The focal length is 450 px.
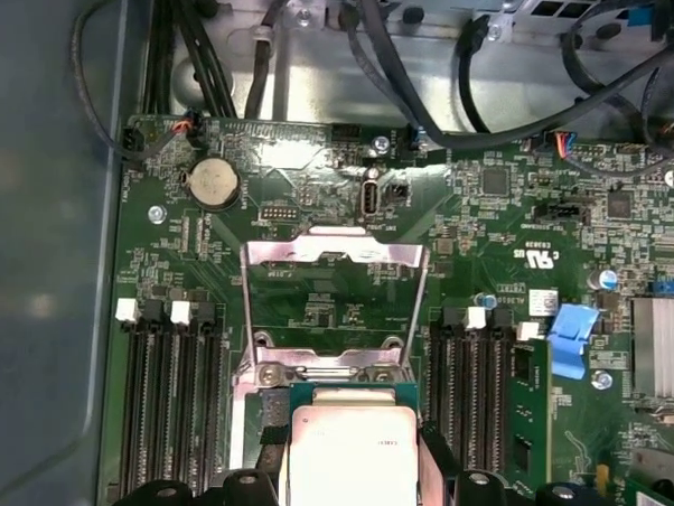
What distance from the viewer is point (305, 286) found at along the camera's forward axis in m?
0.188

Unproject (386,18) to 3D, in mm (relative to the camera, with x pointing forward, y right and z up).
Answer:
(218, 24, 114)

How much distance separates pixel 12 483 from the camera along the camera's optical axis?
125mm

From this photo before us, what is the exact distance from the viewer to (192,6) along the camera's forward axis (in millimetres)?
203

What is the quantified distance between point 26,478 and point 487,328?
0.169m

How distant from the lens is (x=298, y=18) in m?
0.211

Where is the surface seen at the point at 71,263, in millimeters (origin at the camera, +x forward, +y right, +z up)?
(154, -94, -4)

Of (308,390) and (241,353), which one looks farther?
(241,353)

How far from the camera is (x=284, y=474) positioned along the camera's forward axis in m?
0.130

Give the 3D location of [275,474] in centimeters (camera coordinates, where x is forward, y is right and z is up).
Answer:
(11.5, -1.6, -5.8)

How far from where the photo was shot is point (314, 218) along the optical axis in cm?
19.1

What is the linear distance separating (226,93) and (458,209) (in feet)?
0.386

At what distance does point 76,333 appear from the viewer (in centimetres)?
15.9

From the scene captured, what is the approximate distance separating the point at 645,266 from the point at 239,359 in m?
0.184

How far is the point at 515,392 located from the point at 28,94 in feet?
0.651

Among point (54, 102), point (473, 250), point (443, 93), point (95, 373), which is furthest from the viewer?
point (443, 93)

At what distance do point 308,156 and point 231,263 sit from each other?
0.187ft

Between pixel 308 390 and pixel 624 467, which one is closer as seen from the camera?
pixel 308 390

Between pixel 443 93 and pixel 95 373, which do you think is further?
pixel 443 93

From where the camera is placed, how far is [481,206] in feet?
0.650

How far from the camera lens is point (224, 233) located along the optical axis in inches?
7.38

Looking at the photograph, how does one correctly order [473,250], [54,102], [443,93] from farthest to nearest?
[443,93]
[473,250]
[54,102]

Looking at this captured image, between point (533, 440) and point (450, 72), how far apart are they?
0.548 ft
